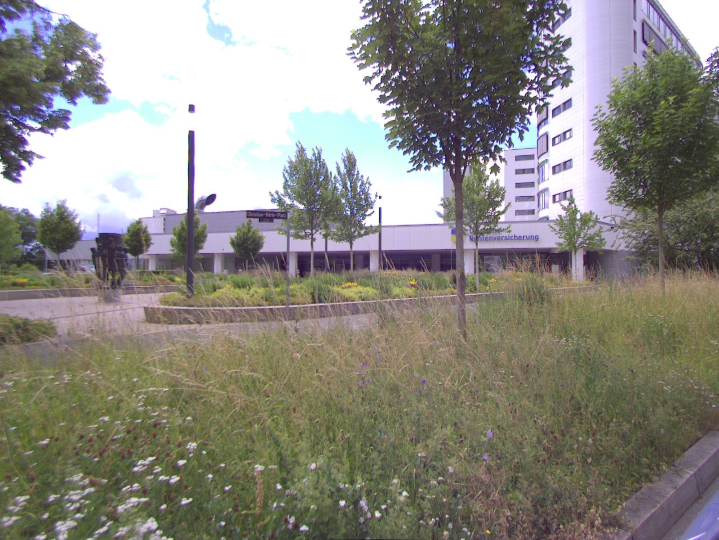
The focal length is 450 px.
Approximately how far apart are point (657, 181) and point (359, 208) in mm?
14208

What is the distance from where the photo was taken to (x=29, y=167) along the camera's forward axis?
1176 cm

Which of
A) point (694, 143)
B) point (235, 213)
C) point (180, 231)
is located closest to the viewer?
point (694, 143)

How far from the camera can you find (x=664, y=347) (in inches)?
246

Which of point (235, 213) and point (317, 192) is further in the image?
point (235, 213)

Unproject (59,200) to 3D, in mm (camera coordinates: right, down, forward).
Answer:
(-21052, -4712, 32283)

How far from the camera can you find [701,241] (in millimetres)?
17100

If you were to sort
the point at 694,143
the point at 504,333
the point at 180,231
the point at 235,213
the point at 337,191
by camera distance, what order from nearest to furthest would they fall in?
the point at 504,333 < the point at 694,143 < the point at 337,191 < the point at 180,231 < the point at 235,213

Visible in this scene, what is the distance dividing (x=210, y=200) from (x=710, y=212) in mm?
62800

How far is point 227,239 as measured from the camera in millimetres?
52089

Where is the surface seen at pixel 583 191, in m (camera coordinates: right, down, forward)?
(23.72, -8.05, 46.23)

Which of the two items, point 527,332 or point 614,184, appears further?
point 614,184

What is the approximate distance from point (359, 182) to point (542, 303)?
608 inches

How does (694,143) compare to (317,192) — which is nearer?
(694,143)

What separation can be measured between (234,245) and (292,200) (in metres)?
23.8

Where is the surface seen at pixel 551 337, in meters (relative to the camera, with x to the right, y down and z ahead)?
(3.00, 1.02, 6.86)

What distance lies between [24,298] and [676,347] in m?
28.9

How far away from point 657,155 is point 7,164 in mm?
15684

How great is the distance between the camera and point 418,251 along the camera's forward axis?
50782 millimetres

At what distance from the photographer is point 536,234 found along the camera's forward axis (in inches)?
1581

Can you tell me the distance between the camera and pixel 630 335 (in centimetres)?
645

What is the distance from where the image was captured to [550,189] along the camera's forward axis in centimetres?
5200

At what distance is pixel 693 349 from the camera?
6.04 meters
